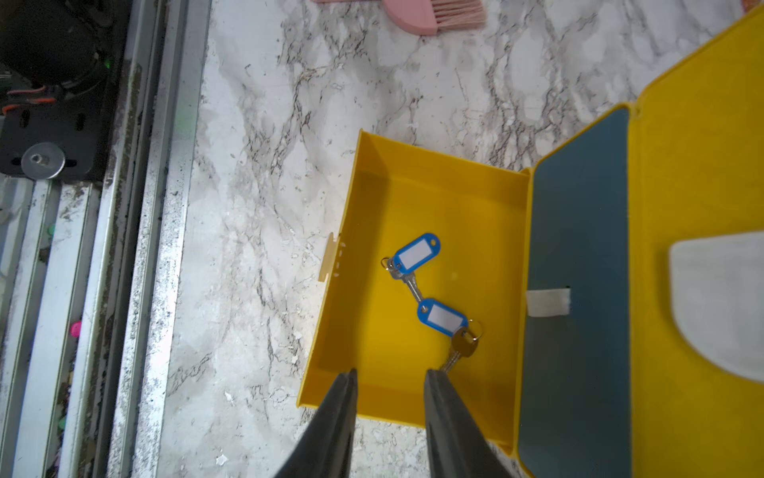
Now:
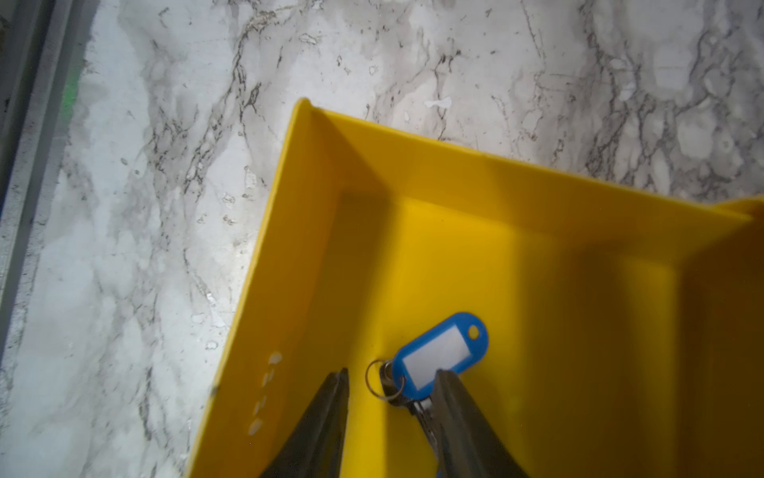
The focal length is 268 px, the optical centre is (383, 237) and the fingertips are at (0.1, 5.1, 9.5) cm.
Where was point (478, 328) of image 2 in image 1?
[435, 240]
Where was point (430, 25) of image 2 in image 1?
[406, 80]
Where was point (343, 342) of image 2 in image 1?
[367, 249]
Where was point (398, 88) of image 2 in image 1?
[389, 116]
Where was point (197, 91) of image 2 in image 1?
[273, 115]
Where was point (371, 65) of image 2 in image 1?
[374, 103]
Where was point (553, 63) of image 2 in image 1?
[472, 104]
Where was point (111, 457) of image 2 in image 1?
[243, 315]
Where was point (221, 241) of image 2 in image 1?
[295, 200]
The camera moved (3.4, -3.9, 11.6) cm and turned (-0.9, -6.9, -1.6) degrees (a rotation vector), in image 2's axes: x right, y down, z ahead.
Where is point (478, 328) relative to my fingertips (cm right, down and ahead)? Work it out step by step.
In image 1: (435, 240)
Lens distortion: small, but non-square pixels can throw off triangulation
Depth ≈ 13.1 cm
Right of the camera ≈ 4.6 cm
Down from the camera ≈ 4.1 cm
Offset = (right, down, depth) - fingertips = (4.6, 4.1, 13.1) - (0.1, 5.1, 9.5) = (4.5, -1.0, 3.6) cm
Between the fingers? no
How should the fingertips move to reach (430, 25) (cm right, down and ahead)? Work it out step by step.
In image 1: (406, 80)
Lens distortion: small, but non-square pixels can throw off triangulation
Depth ≈ 16.1 cm
Right of the camera ≈ 2.8 cm
Down from the camera ≈ -11.9 cm
Offset = (right, down, depth) - fingertips = (2.8, -11.9, 16.1) - (0.1, 5.1, 9.5) = (2.7, -17.0, 6.6) cm
Between the fingers? no
